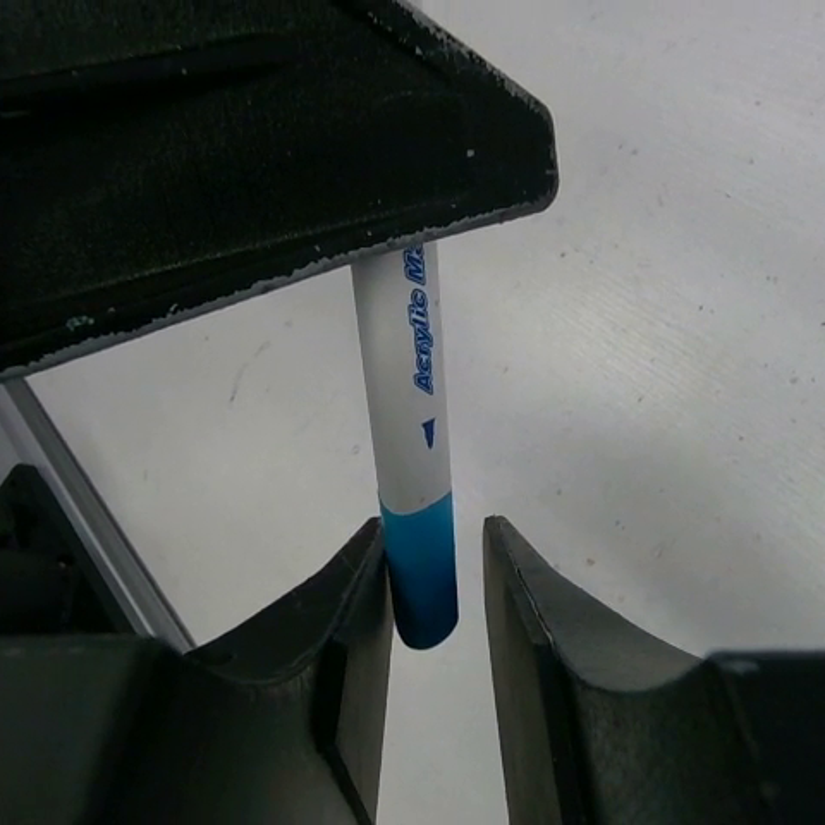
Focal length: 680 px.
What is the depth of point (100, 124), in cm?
6.7
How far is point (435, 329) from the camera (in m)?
0.10
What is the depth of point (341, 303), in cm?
38.0
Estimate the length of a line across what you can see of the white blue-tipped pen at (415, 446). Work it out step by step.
Real size ≈ 1.2 cm
Endpoints: (374, 449), (447, 445)
Size in the image = √((447 - 374)² + (449 - 445)²) = 73 px
